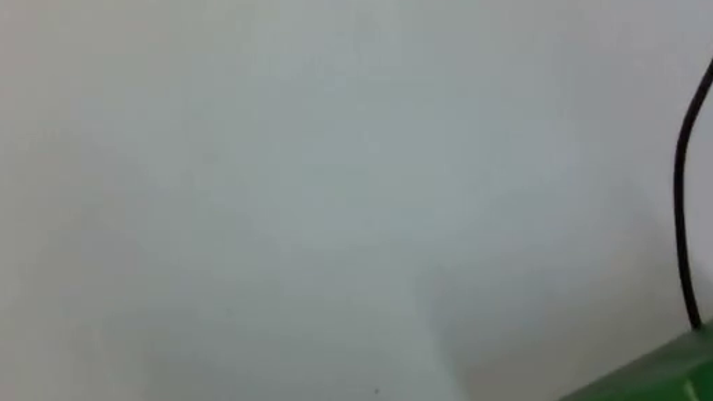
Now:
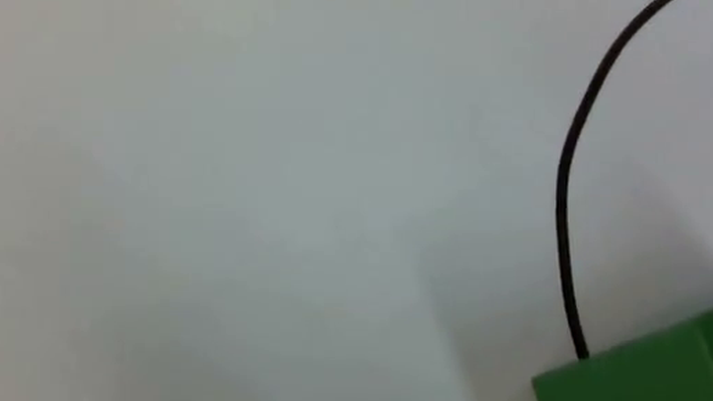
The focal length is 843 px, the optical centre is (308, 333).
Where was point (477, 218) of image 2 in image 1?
[596, 195]
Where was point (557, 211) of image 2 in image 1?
[672, 191]
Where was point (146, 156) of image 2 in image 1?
[288, 125]
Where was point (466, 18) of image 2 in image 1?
[588, 7]
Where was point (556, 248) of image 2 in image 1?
[670, 226]
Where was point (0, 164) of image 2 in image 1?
[155, 127]
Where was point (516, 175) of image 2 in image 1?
[633, 156]
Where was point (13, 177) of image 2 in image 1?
[167, 139]
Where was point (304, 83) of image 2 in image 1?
[435, 62]
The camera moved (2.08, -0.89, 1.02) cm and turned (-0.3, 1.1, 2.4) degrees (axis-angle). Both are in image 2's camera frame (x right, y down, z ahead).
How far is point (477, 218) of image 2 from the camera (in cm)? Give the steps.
In image 1: (596, 195)
Lens distortion: small
With the camera's turn undone = (596, 195) rotated by (0.3, -1.1, -2.4) degrees = (572, 180)
Disparity in x = 572 - 477 = 95 px
Pixels from centre = 572 - 308 = 264 px
Depth = (focal length * move right - pixels from centre * move ahead) / disparity = (843 * 2.08 - 264 * 1.02) / 95 = (1753.44 - 269.28) / 95 = 1484.16 / 95 = 15.6 cm
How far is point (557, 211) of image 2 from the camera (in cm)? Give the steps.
In image 1: (672, 191)
Lens distortion: small
With the camera's turn undone = (672, 191) rotated by (0.3, -1.1, -2.4) degrees = (647, 173)
Disparity in x = 647 - 557 = 90 px
Pixels from centre = 647 - 308 = 339 px
Depth = (focal length * move right - pixels from centre * move ahead) / disparity = (843 * 2.08 - 339 * 1.02) / 90 = (1753.44 - 345.78) / 90 = 1407.66 / 90 = 15.6 cm
